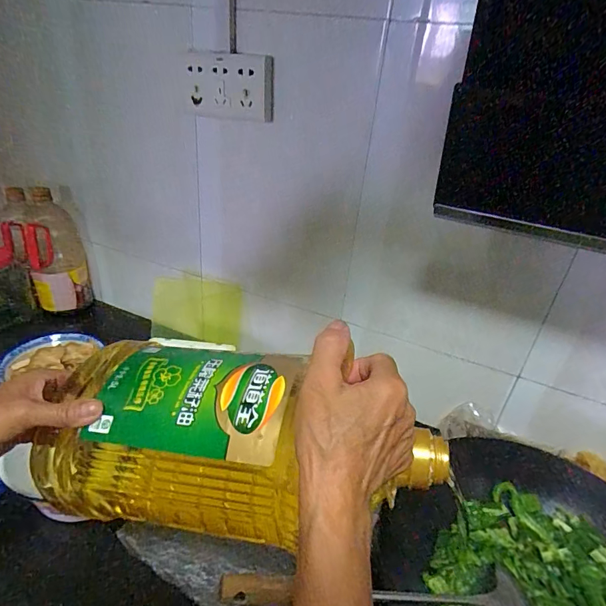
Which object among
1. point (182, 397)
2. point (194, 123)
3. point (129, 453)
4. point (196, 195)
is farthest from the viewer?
point (196, 195)

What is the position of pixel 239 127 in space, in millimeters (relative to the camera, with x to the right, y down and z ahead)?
(-107, -296, 693)

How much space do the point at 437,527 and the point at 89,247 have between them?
86.9 centimetres

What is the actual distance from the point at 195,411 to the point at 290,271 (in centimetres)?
47.4

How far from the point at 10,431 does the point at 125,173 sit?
0.705m

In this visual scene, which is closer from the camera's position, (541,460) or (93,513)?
(93,513)

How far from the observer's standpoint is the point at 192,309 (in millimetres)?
882

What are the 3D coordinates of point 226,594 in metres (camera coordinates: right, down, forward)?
(-0.056, 0.215, 0.304)

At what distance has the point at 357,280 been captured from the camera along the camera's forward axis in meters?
0.720

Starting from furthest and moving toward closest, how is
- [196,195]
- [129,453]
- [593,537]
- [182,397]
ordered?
[196,195], [593,537], [129,453], [182,397]

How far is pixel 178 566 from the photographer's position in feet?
1.671

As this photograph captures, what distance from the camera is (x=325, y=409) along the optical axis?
246 millimetres

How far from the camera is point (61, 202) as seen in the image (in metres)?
0.882

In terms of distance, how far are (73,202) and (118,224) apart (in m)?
0.098

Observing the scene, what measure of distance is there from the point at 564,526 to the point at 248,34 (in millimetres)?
807

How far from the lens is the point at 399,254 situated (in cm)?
67.7

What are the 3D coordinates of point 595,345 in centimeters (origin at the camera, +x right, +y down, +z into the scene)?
(41.7, 6.1, 58.5)

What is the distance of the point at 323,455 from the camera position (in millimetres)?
234

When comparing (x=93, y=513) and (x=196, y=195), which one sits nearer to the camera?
(x=93, y=513)

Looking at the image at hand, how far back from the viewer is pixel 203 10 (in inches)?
25.77

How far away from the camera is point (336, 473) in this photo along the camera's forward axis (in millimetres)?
231

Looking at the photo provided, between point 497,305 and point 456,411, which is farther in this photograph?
point 456,411

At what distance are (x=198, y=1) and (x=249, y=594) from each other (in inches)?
30.13
